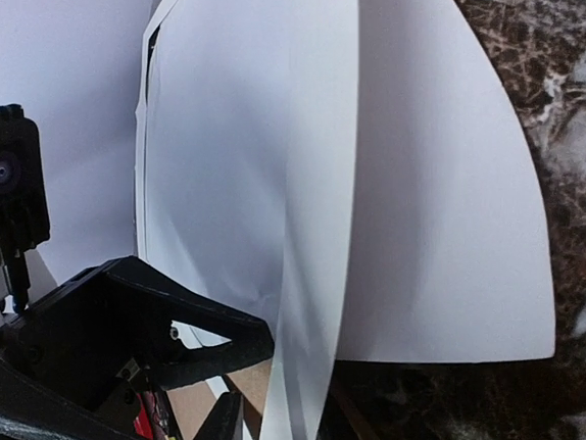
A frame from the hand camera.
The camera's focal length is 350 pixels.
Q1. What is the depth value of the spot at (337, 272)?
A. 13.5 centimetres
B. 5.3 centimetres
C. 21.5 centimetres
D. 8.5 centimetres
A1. D

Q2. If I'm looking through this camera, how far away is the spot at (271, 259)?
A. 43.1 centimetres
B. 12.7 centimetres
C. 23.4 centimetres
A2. B

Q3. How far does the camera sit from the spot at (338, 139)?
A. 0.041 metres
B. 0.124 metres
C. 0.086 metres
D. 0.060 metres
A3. C

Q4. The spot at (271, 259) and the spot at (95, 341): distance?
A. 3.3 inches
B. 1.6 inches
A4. A

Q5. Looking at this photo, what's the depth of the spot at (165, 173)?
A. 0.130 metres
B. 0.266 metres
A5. B

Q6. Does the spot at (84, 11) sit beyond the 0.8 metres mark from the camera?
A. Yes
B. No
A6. B

